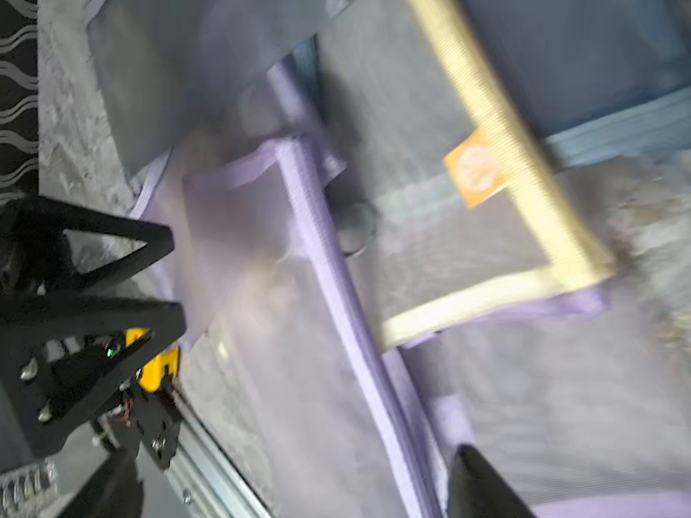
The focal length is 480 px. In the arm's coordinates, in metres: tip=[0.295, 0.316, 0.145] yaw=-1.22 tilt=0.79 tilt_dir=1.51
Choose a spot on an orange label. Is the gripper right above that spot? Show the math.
Orange label: pixel (471, 163)
Where the gripper would land: (519, 305)
Offset right in the image ≈ -0.019 m
Offset up in the image ≈ 0.051 m
Image right, in the arm's axes = (cos(yaw), sin(yaw)) = (cos(-1.22), sin(-1.22)) = (0.344, -0.939)
Image up, in the arm's axes = (-sin(yaw), cos(yaw)) = (0.939, 0.344)
Move = offset right · image right + offset up · image up = -0.019 · (0.344, -0.939) + 0.051 · (0.939, 0.344) = (0.041, 0.035) m
New position = tip + move = (0.295, 0.316) + (0.041, 0.035) = (0.336, 0.351) m
Length of the move = √(0.041² + 0.035²) = 0.054 m
Lined up (within 0.02 m)? 0.054 ≥ 0.02, so no
